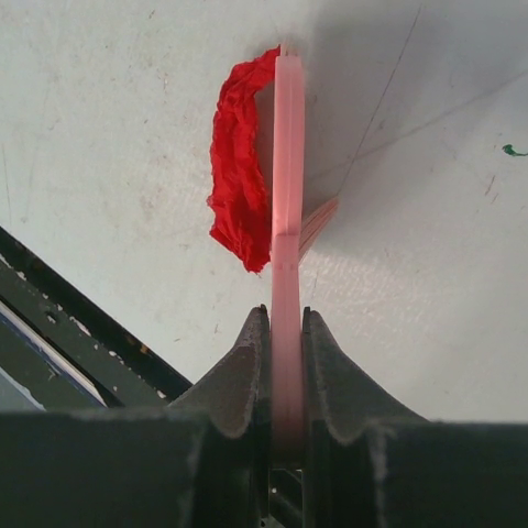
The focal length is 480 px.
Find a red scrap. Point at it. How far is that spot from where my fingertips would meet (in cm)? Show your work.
Where the fingertips would meet: pixel (289, 318), depth ≈ 14.9 cm
Red scrap: pixel (240, 202), depth ≈ 26.3 cm
Ahead = object depth − fingertip depth = 26.3 − 14.9 = 11.4 cm
Right of the fingertips ≈ -2.8 cm
Down from the fingertips ≈ -5.1 cm
Distance = √(ahead² + right² + down²) = √(11.4² + (-2.8)² + (-5.1)²) = 12.8 cm
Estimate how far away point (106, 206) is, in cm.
34.3
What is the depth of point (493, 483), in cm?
3.2
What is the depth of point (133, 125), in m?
0.311
